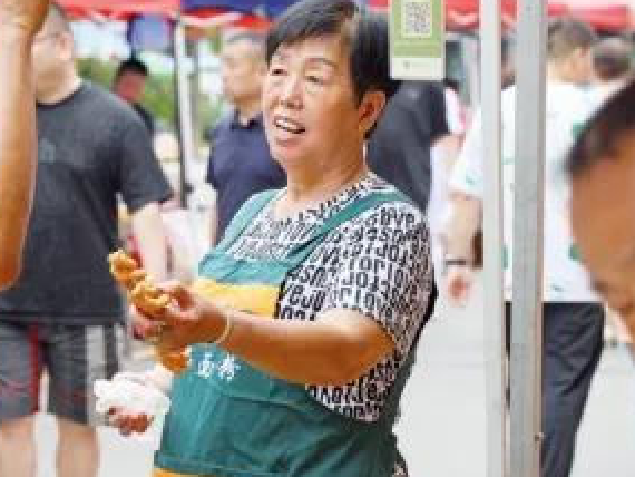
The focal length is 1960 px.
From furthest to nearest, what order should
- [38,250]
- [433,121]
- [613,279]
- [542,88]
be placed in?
[433,121]
[38,250]
[542,88]
[613,279]

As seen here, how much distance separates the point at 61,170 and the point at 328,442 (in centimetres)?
365

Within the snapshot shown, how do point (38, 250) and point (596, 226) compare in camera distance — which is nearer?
point (596, 226)

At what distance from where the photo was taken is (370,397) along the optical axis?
3318 millimetres

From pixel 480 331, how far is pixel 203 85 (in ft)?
68.9

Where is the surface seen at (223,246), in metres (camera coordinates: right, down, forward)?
(-0.17, 0.01, 3.53)

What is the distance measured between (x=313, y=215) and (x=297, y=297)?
0.61ft

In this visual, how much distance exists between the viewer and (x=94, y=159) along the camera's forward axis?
22.2ft

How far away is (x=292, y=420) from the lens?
3.25 meters

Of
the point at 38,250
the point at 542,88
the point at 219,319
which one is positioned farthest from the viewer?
the point at 38,250

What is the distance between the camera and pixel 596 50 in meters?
8.12

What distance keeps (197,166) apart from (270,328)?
694 inches

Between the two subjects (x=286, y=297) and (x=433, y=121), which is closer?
(x=286, y=297)

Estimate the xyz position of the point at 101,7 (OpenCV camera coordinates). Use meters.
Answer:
(-1.23, -1.31, 11.07)

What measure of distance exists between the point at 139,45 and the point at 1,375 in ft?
28.5

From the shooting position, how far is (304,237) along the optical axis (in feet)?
10.9

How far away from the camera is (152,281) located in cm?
278

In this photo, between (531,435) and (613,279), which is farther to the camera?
(531,435)

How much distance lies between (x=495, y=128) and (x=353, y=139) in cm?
134

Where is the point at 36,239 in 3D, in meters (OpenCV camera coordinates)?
(-0.96, 0.00, 6.68)

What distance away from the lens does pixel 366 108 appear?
3526 millimetres

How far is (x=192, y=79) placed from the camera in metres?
25.3

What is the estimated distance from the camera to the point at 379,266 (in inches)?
128
